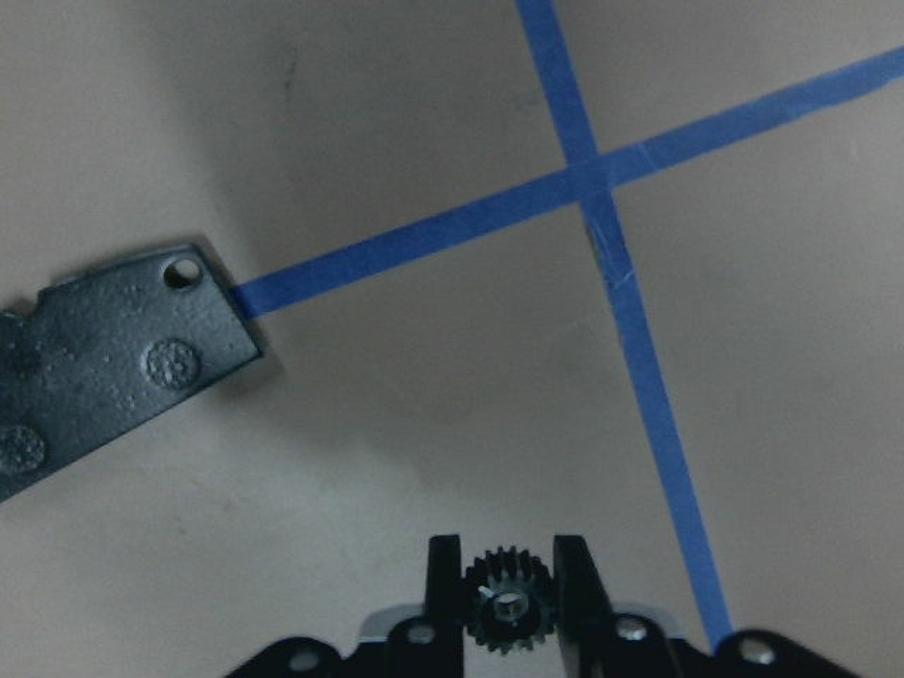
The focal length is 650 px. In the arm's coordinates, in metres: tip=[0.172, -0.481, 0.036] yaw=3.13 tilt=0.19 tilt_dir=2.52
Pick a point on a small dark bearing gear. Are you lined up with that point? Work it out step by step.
Small dark bearing gear: pixel (509, 622)
Spot straight below the gripper: (506, 575)
Gap right in the image ≈ -0.001 m
Gap up in the image ≈ -0.008 m
Image right, in the arm's axes = (cos(yaw), sin(yaw)) = (cos(3.13), sin(3.13)) = (-1.000, 0.012)
Image up, in the arm's axes = (-sin(yaw), cos(yaw)) = (-0.012, -1.000)
Move = gap right * image right + gap up * image up = -0.001 * (-1.000, 0.012) + (-0.008) * (-0.012, -1.000) = (0.001, 0.008) m
New position = tip + move = (0.172, -0.481) + (0.001, 0.008) = (0.173, -0.473) m
Distance to move = sqrt(0.001^2 + 0.008^2) = 0.008 m
Lined up (within 0.02 m)? 0.008 < 0.02, so yes
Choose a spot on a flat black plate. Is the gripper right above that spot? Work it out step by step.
Flat black plate: pixel (113, 362)
Spot straight below the gripper: (506, 575)
Gap right in the image ≈ -0.095 m
Gap up in the image ≈ 0.051 m
Image right, in the arm's axes = (cos(yaw), sin(yaw)) = (cos(3.13), sin(3.13)) = (-1.000, 0.012)
Image up, in the arm's axes = (-sin(yaw), cos(yaw)) = (-0.012, -1.000)
Move = gap right * image right + gap up * image up = -0.095 * (-1.000, 0.012) + 0.051 * (-0.012, -1.000) = (0.094, -0.052) m
New position = tip + move = (0.172, -0.481) + (0.094, -0.052) = (0.266, -0.533) m
Distance to move = sqrt(0.094^2 + (-0.052)^2) = 0.107 m
Lined up (within 0.02 m)? 0.107 >= 0.02, so no
